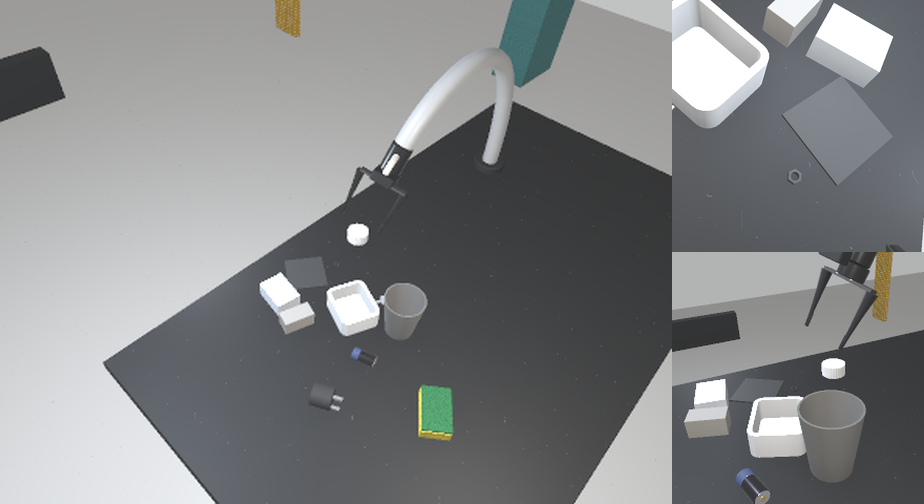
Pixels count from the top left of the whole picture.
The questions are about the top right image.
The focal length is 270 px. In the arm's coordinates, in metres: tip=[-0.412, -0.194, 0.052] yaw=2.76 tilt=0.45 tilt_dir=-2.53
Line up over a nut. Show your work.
Nut: at (798, 175)
Where the gripper would land: (763, 241)
Error right in the image ≈ 0.034 m
Error up in the image ≈ 0.059 m
Image right, in the arm's axes = (cos(yaw), sin(yaw)) = (cos(2.76), sin(2.76)) = (-0.928, 0.372)
Image up, in the arm's axes = (-sin(yaw), cos(yaw)) = (-0.372, -0.928)
Move = error right × image right + error up × image up = 0.034 × (-0.928, 0.372) + 0.059 × (-0.372, -0.928) = (-0.054, -0.042) m
New position = tip + move = (-0.412, -0.194) + (-0.054, -0.042) = (-0.466, -0.236) m
Distance to move = √((-0.054)² + (-0.042)²) = 0.068 m
Already lined up (within 0.02 m)? 0.068 ≥ 0.02, so no
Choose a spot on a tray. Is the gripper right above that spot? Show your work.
Tray: at (697, 58)
Where the gripper would land: (763, 241)
Error right in the image ≈ -0.070 m
Error up in the image ≈ 0.182 m
Image right, in the arm's axes = (cos(yaw), sin(yaw)) = (cos(2.76), sin(2.76)) = (-0.928, 0.372)
Image up, in the arm's axes = (-sin(yaw), cos(yaw)) = (-0.372, -0.928)
Move = error right × image right + error up × image up = -0.070 × (-0.928, 0.372) + 0.182 × (-0.372, -0.928) = (-0.003, -0.195) m
New position = tip + move = (-0.412, -0.194) + (-0.003, -0.195) = (-0.415, -0.389) m
Distance to move = √((-0.003)² + (-0.195)²) = 0.195 m
Lined up (within 0.02 m)? 0.195 ≥ 0.02, so no
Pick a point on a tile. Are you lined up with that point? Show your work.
Tile: at (837, 128)
Where the gripper would land: (763, 241)
Error right in the image ≈ 0.082 m
Error up in the image ≈ 0.110 m
Image right, in the arm's axes = (cos(yaw), sin(yaw)) = (cos(2.76), sin(2.76)) = (-0.928, 0.372)
Image up, in the arm's axes = (-sin(yaw), cos(yaw)) = (-0.372, -0.928)
Move = error right × image right + error up × image up = 0.082 × (-0.928, 0.372) + 0.110 × (-0.372, -0.928) = (-0.117, -0.072) m
New position = tip + move = (-0.412, -0.194) + (-0.117, -0.072) = (-0.529, -0.266) m
Distance to move = √((-0.117)² + (-0.072)²) = 0.137 m
Lined up (within 0.02 m)? 0.137 ≥ 0.02, so no
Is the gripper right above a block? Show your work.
Block: at (850, 46)
Where the gripper would land: (763, 241)
Error right in the image ≈ 0.092 m
Error up in the image ≈ 0.195 m
Image right, in the arm's axes = (cos(yaw), sin(yaw)) = (cos(2.76), sin(2.76)) = (-0.928, 0.372)
Image up, in the arm's axes = (-sin(yaw), cos(yaw)) = (-0.372, -0.928)
Move = error right × image right + error up × image up = 0.092 × (-0.928, 0.372) + 0.195 × (-0.372, -0.928) = (-0.158, -0.147) m
New position = tip + move = (-0.412, -0.194) + (-0.158, -0.147) = (-0.570, -0.341) m
Distance to move = √((-0.158)² + (-0.147)²) = 0.216 m
Lined up (within 0.02 m)? 0.216 ≥ 0.02, so no
